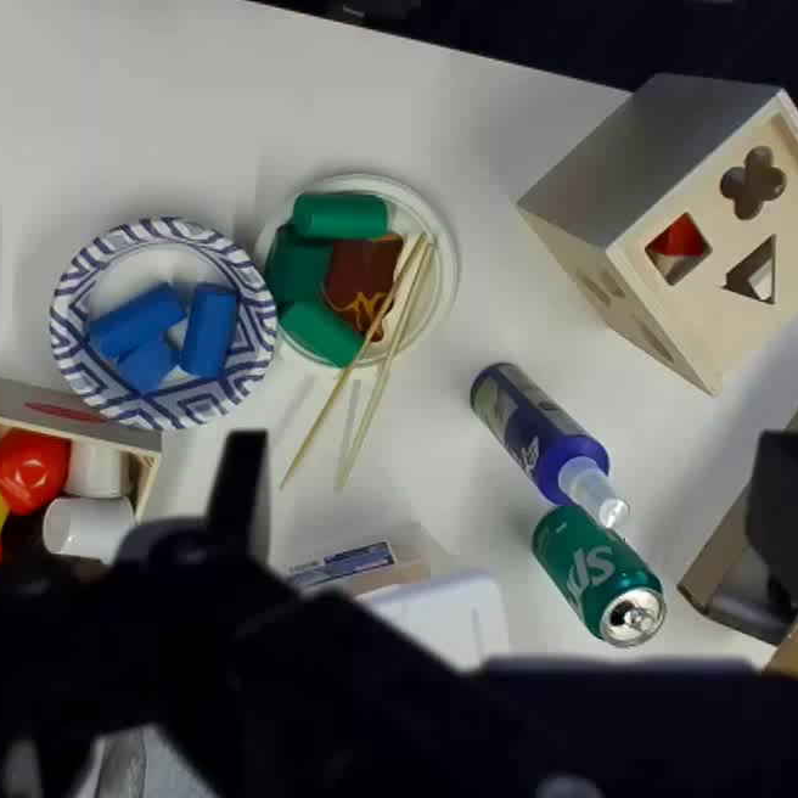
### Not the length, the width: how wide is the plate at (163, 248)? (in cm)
15.0

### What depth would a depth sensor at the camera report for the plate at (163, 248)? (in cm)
61.8

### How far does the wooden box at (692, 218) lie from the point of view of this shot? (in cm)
56.5

